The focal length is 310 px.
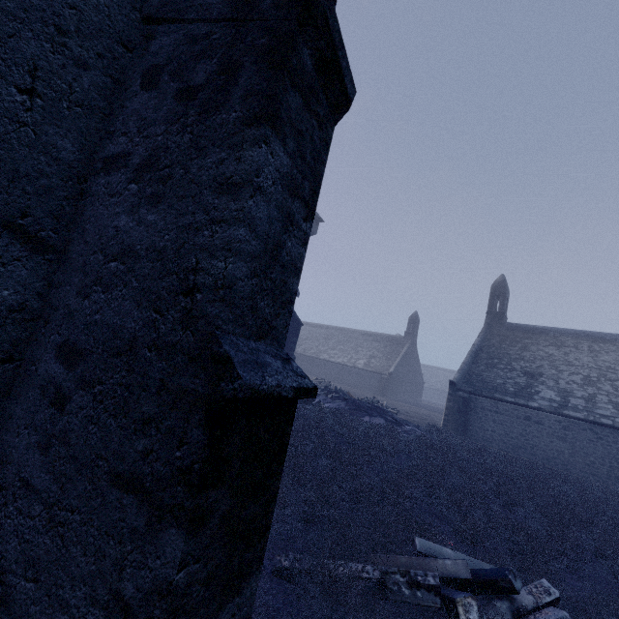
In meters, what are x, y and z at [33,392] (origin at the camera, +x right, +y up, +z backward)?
(-1.29, -0.39, -1.45)

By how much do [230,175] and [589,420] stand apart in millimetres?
21936

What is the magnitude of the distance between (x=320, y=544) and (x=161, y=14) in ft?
15.9

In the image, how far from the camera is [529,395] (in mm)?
18406

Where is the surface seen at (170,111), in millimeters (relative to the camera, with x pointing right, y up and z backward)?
(-691, 984, -1540)

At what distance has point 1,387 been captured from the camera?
148 cm

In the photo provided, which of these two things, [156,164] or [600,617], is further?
[600,617]

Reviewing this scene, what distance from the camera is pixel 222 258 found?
1.23 metres

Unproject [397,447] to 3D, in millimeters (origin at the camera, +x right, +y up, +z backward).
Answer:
(3020, -4704, -10562)

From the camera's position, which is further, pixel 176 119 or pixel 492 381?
pixel 492 381

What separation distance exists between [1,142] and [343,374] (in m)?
44.1

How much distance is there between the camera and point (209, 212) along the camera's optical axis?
1309 mm

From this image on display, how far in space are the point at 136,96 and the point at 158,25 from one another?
48 centimetres

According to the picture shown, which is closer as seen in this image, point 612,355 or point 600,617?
point 600,617

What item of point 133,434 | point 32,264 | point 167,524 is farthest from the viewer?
point 32,264

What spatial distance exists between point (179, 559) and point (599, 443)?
22.1 meters

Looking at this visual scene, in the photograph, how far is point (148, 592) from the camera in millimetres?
1025

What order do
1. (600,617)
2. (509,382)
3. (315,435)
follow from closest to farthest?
(600,617) < (315,435) < (509,382)

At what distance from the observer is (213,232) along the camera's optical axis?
1.28 metres

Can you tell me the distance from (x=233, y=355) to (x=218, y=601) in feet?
3.17

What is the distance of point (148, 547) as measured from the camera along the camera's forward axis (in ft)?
3.49

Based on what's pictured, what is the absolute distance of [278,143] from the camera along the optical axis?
141cm

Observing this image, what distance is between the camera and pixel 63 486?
1258 mm
